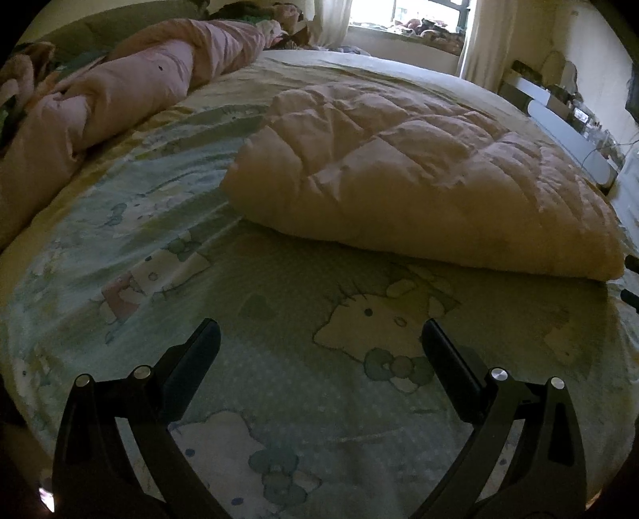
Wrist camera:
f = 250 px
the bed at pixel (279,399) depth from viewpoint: 13.2 centimetres
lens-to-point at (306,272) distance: 19.4 centimetres
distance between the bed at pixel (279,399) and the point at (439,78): 142.7 centimetres
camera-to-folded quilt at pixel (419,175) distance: 16.6 centimetres
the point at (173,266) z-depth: 18.8 centimetres
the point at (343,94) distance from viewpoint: 23.9 centimetres
